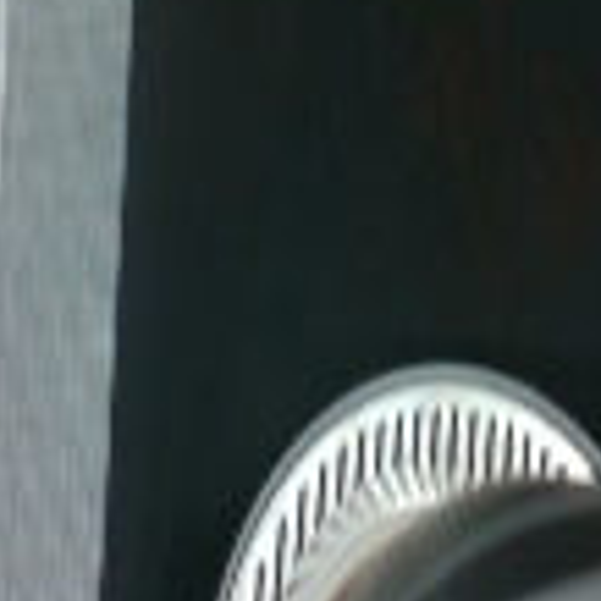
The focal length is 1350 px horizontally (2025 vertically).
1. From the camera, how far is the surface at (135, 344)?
45 cm
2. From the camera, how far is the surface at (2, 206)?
45 cm
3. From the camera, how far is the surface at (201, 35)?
45 cm
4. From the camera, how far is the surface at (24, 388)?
45 cm
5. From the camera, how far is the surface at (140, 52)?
45 cm
